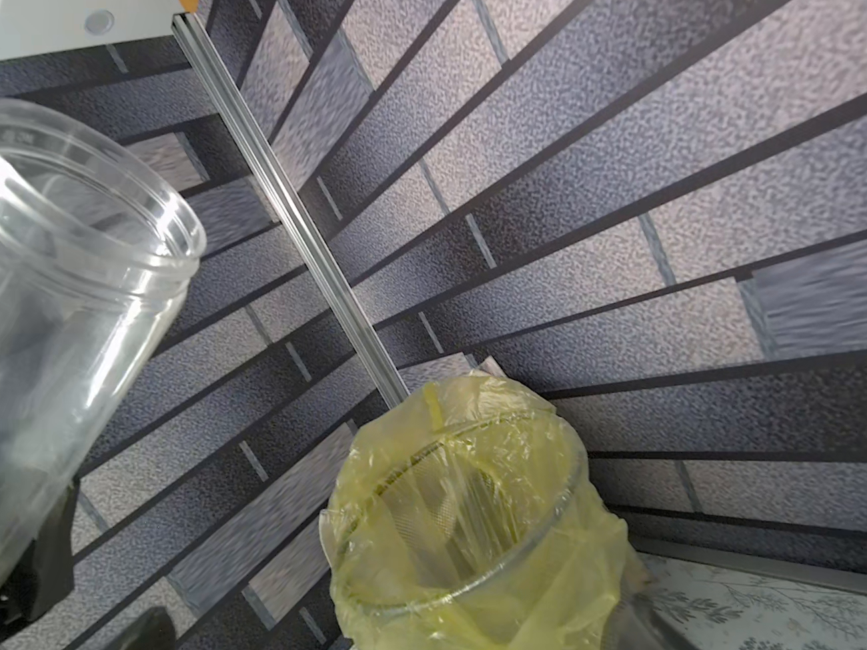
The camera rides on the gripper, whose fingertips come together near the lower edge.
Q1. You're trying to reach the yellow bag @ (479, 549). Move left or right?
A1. right

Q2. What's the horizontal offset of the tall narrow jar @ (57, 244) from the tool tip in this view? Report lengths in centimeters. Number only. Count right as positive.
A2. -6.9

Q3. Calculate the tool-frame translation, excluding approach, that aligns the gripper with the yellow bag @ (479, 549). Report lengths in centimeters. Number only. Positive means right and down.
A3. [9.5, 29.1]

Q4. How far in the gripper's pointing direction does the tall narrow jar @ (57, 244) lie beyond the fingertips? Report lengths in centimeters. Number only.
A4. 3.0

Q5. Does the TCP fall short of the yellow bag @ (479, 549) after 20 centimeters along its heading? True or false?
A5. true

